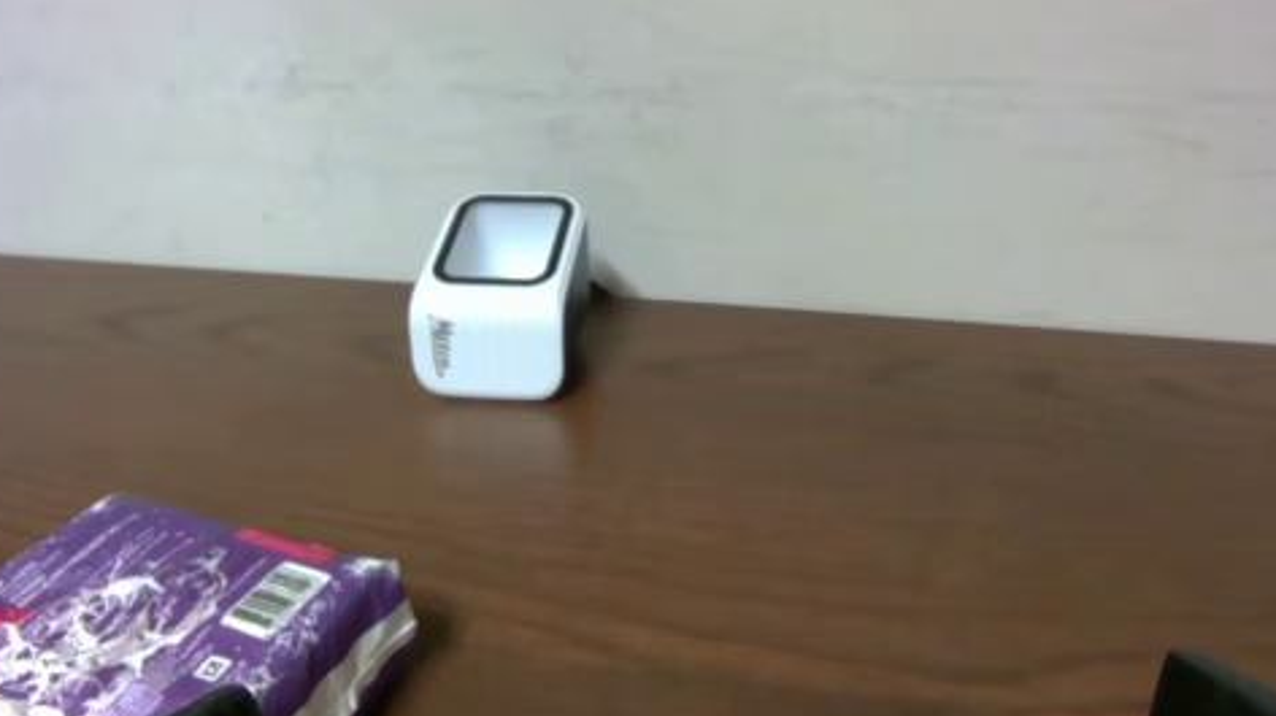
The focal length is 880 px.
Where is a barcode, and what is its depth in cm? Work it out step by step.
Pixel: (258, 617)
Endpoints: (242, 631), (306, 568)
Apparent span = √((306 - 242)² + (631 - 568)²) = 90 px
Real span ≈ 2.7 cm
Depth = focal length × real span / apparent span = 880 × 2.7 / 90 = 26.4 cm
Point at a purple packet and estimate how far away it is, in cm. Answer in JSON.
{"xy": [158, 606], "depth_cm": 26.6}
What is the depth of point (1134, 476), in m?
0.430
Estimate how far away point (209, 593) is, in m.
0.273
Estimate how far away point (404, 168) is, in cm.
60.9
